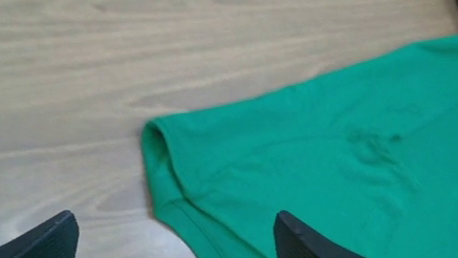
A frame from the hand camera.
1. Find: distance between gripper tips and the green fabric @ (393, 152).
~13.4 in.
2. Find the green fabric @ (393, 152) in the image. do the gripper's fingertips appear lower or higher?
Lower.
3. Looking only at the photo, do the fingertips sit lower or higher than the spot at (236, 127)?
Lower.
